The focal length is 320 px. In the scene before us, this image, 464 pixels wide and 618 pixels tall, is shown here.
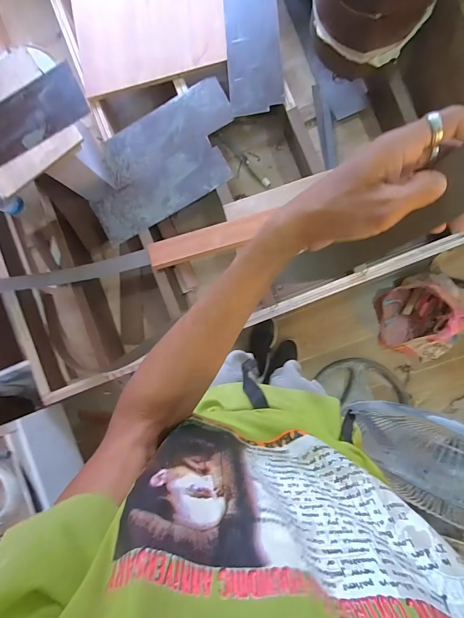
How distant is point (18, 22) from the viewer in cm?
135.8

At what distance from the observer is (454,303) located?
1111mm

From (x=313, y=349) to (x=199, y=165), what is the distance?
900mm

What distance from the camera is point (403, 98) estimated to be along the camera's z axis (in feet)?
3.20

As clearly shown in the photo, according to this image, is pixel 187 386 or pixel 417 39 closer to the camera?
pixel 187 386

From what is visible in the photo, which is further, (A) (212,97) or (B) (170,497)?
(A) (212,97)

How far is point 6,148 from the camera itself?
881 mm

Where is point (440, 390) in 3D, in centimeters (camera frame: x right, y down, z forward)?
(83.5, 32.5, 126.3)

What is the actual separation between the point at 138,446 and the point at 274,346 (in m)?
1.13

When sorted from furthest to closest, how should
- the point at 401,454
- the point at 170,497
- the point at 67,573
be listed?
the point at 401,454 → the point at 170,497 → the point at 67,573

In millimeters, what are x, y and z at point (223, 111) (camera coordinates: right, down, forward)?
(-27, -636, 1028)

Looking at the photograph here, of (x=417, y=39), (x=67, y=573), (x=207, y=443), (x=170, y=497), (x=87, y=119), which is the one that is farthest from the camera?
(x=87, y=119)

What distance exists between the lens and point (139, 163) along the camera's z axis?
1.08 metres

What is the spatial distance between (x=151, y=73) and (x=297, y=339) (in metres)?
1.16

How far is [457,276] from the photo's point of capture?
1430mm

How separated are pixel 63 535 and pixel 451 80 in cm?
128.1

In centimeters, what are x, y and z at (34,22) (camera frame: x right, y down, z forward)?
(-83.0, -120.7, 133.7)

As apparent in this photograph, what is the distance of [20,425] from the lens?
103.0 centimetres

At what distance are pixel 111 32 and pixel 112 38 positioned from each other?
2.6cm

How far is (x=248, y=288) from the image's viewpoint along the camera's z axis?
26.4cm

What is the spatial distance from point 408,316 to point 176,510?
1291mm

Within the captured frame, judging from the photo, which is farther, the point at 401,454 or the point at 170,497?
the point at 401,454

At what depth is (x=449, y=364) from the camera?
4.122 feet
